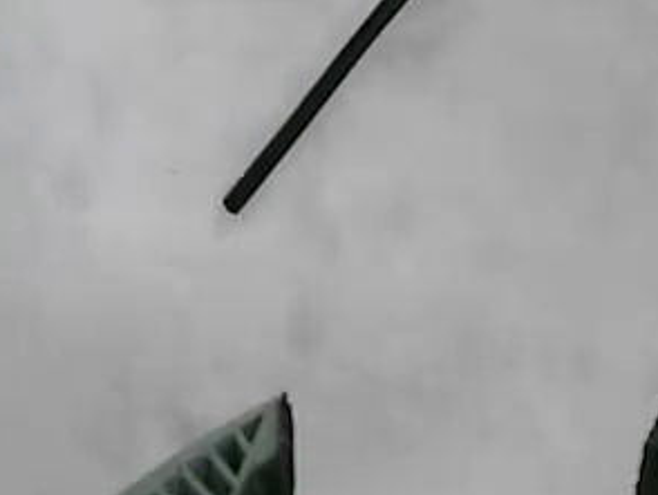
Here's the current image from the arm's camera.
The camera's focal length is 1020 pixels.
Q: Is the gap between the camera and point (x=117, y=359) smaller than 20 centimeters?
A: yes
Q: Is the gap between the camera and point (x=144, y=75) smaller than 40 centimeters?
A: yes
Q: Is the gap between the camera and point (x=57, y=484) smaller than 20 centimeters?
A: yes
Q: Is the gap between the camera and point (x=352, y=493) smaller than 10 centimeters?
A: no
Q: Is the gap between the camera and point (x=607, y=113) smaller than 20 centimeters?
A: yes
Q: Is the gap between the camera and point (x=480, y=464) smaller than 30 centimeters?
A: yes
